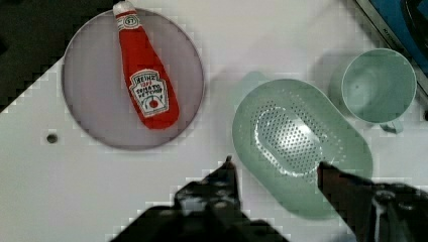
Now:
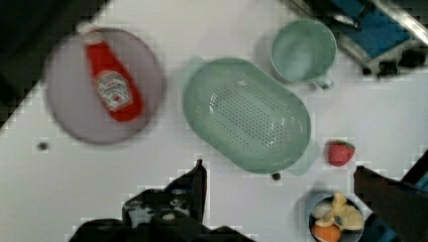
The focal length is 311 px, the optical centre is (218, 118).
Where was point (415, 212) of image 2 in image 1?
on the gripper
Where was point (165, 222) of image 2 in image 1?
on the gripper
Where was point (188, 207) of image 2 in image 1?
on the gripper
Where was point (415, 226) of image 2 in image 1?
on the gripper
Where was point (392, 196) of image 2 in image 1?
on the gripper
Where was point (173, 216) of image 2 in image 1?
on the gripper
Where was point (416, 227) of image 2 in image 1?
on the gripper
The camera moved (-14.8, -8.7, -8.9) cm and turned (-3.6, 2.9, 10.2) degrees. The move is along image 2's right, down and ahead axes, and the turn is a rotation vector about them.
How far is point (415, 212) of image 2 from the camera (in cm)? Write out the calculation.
Same point in image 1: it moves with the camera, so can't triangulate
Depth by eye ≈ 12.1 cm
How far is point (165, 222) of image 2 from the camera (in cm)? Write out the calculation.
Same point in image 1: it moves with the camera, so can't triangulate
Depth by eye ≈ 9.9 cm
